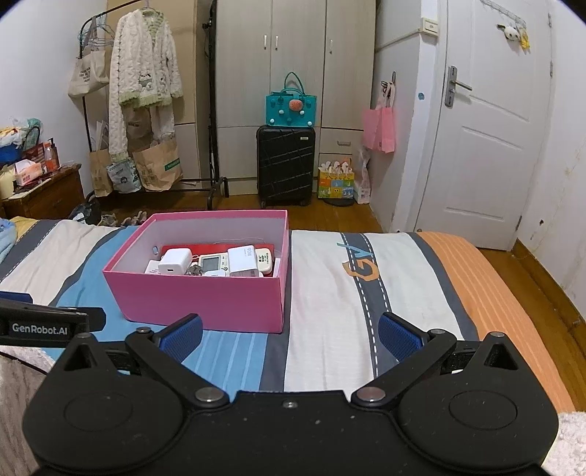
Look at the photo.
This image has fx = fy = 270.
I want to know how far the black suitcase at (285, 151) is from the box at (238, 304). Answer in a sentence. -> The distance from the black suitcase at (285, 151) to the box at (238, 304) is 55.0 inches.
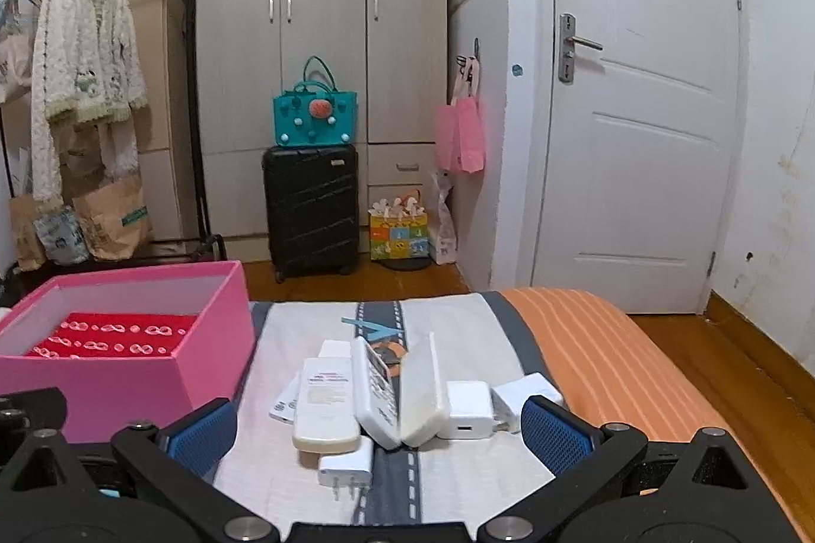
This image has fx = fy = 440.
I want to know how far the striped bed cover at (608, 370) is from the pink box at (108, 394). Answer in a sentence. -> The distance from the striped bed cover at (608, 370) to the pink box at (108, 394) is 19.4 inches.
